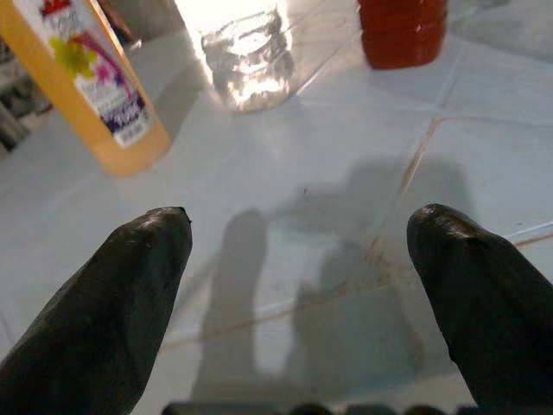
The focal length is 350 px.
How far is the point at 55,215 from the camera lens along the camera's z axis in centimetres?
23.4

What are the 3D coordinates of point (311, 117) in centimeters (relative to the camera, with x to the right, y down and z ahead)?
(2.4, -6.0, 23.3)

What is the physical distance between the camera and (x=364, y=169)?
174 millimetres

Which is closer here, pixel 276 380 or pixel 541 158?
pixel 276 380

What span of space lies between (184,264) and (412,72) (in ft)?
0.705

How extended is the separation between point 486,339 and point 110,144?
0.224 m

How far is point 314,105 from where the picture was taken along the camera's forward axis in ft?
0.802

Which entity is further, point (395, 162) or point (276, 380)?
point (395, 162)

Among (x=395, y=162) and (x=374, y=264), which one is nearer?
(x=374, y=264)

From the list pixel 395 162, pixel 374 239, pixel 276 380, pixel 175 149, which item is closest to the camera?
pixel 276 380

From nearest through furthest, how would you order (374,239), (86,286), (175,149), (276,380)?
(86,286) → (276,380) → (374,239) → (175,149)

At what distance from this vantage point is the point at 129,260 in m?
0.069

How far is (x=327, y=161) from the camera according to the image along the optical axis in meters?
0.187

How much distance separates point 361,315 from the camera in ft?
0.384

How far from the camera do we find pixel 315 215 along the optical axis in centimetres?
15.9

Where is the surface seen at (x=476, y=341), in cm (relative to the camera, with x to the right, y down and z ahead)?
(4.1, 2.7, 7.0)

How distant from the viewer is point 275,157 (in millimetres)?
206

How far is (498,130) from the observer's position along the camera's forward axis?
16.7 centimetres

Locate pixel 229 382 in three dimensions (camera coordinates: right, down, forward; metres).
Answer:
(-0.015, 0.057, 0.113)

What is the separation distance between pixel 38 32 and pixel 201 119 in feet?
0.401

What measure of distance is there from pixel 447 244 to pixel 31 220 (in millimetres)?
261

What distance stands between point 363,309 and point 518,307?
6.1 cm

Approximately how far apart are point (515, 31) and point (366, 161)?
17.0cm
